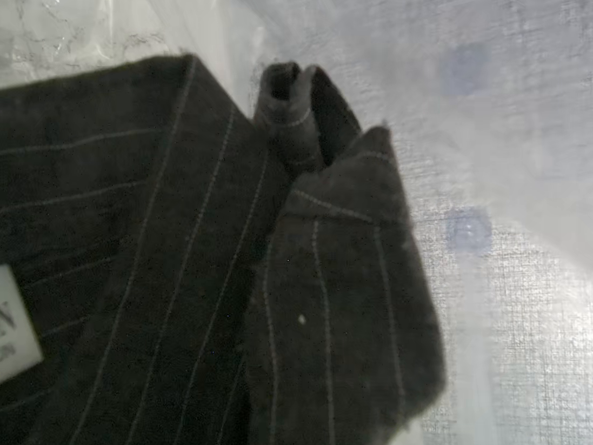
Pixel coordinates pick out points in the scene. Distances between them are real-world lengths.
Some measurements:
> Now find how far point column 567, row 400 is from point column 399, row 97.
20.9 inches.
> How far off is point column 399, row 97 from whoever took this picture?
22.7 inches.
> Tell me the distance from the viewpoint to point column 500, row 404.
25.6 inches.
> Estimate the camera's range to point column 471, row 120.
22.2 inches.
> please estimate depth for point column 543, row 124
21.4 inches.
> What distance separates point column 522, row 388 from the camera?
25.0 inches.
> What distance separates point column 565, row 434 from the camera?
25.0 inches.
